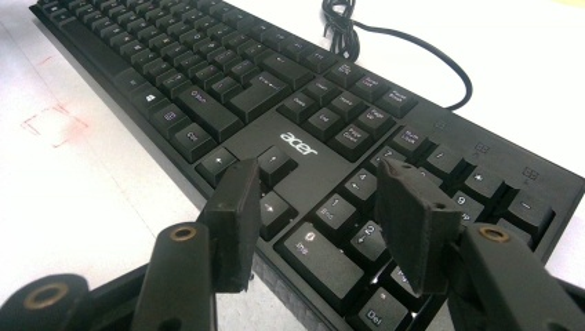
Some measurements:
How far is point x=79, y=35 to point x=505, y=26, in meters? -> 0.362 meters.
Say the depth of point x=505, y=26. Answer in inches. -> 10.3 inches.
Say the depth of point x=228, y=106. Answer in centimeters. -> 17.8 centimeters.
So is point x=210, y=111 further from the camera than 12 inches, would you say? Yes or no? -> No.
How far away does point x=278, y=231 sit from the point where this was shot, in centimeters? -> 13.0 centimeters.
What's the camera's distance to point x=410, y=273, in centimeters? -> 7.6 centimeters.
